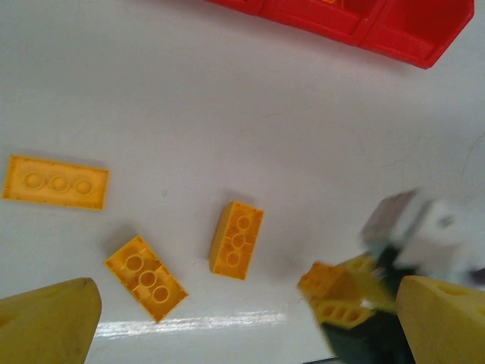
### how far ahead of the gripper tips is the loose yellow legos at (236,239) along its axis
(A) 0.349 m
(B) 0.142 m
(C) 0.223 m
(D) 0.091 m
(B) 0.142 m

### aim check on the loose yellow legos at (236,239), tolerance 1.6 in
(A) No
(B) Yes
(A) No

